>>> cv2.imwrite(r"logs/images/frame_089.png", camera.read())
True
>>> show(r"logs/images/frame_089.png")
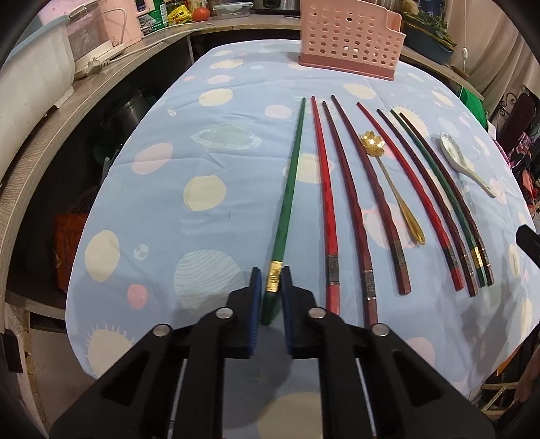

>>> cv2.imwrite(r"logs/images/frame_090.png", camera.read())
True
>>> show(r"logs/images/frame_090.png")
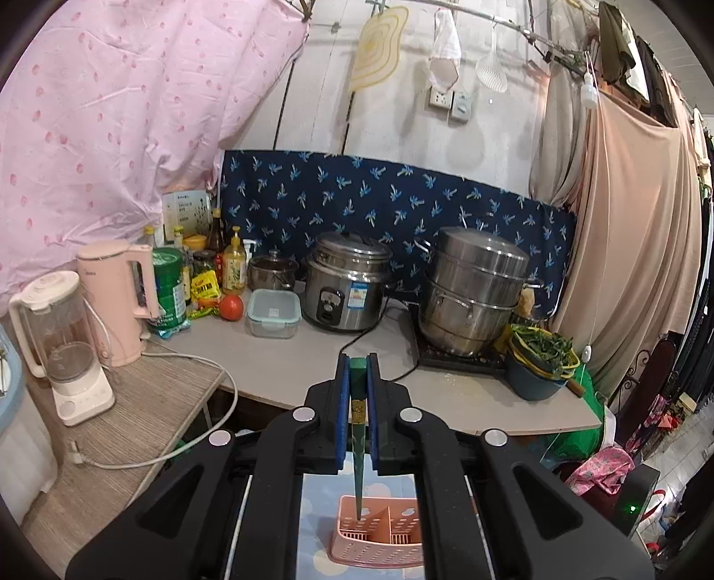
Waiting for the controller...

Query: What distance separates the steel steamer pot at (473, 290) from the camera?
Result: about 0.64 m
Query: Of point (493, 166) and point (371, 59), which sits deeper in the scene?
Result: point (493, 166)
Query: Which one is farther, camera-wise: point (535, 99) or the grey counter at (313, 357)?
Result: point (535, 99)
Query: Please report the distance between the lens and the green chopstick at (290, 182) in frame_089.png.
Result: about 0.16 m
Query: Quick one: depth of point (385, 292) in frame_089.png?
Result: about 0.12 m
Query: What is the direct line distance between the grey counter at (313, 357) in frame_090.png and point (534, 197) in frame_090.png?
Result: about 1.08 m
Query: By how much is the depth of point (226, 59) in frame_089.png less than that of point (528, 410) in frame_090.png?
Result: 0.27 m
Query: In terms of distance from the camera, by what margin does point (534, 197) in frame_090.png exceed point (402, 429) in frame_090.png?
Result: about 0.89 m
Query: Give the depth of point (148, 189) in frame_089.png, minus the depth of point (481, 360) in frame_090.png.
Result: -0.55 m
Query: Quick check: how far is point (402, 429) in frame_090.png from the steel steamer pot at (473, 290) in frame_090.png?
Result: about 0.63 m
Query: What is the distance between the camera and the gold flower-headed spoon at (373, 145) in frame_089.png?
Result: about 0.17 m
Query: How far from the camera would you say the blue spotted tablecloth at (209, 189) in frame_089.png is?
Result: about 0.16 m
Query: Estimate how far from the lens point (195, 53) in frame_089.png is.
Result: about 0.50 m
